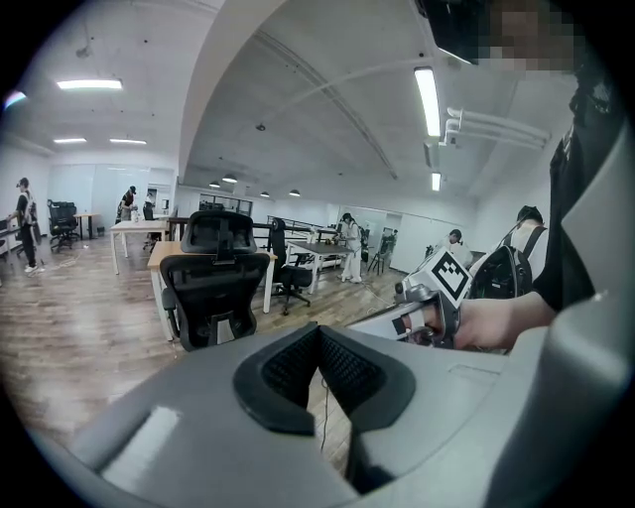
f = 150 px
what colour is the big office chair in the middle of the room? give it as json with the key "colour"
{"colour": "black"}
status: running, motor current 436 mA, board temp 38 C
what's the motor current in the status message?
the motor current is 436 mA.
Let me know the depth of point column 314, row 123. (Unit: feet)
Approximately 9.6 feet.
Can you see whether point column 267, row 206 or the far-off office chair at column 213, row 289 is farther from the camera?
Point column 267, row 206.
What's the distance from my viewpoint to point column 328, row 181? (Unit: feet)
Approximately 19.6 feet.
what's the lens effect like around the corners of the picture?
dark, rounded fisheye edges
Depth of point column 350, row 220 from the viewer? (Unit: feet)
Approximately 10.0 feet.
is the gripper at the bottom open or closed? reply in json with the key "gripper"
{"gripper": "open"}
